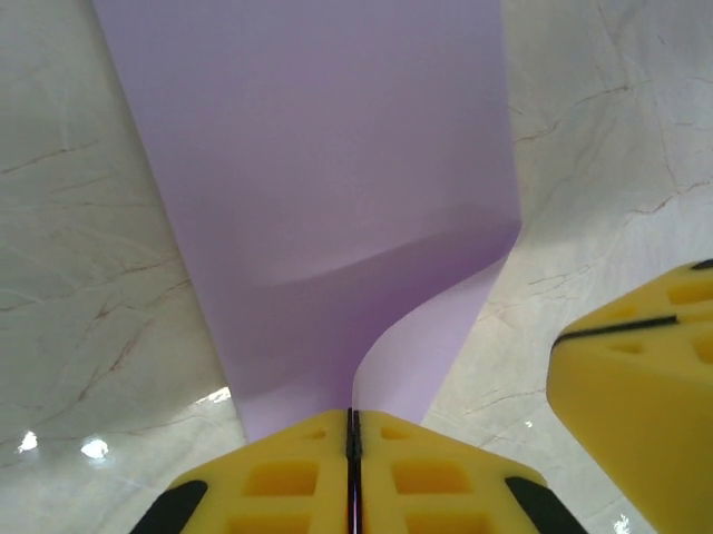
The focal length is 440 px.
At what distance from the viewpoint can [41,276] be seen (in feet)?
0.277

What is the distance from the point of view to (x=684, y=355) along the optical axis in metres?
0.067

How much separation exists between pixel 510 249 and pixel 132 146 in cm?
11.1

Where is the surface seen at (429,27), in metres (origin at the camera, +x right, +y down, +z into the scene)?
(0.020, -0.062, 0.111)

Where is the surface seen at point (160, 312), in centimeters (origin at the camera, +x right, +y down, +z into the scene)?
(-4.2, 1.0, 9.6)

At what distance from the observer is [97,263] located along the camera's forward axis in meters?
0.088

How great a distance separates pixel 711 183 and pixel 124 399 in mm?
236

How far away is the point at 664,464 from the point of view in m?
0.067

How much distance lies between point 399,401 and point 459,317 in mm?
32

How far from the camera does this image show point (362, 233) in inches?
4.52

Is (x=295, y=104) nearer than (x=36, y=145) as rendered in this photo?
No

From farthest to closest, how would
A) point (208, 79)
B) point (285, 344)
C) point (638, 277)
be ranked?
point (638, 277) → point (285, 344) → point (208, 79)

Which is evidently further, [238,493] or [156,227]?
[156,227]

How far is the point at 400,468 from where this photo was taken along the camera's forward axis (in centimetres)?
6.9

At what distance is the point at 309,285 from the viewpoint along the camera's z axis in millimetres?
111

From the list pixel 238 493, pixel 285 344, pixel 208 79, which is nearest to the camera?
pixel 238 493

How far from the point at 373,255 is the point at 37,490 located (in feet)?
0.304

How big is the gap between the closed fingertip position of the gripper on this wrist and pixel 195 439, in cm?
4.1

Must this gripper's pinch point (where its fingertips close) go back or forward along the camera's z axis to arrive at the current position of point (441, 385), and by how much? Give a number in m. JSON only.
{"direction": "forward", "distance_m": 0.048}

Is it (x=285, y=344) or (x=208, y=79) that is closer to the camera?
(x=208, y=79)

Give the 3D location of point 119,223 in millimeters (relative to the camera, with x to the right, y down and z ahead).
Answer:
(-47, -9, 89)

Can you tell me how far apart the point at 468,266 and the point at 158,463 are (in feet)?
0.326

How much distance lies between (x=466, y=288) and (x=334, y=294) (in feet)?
0.149

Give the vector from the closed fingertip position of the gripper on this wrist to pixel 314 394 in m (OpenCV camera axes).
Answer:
(-0.011, -0.001, 0.027)

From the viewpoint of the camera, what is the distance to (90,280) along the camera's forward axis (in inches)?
3.49

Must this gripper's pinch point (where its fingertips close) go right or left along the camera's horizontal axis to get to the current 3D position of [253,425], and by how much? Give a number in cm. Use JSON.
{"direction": "left", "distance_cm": 2.6}

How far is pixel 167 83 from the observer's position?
0.087 m
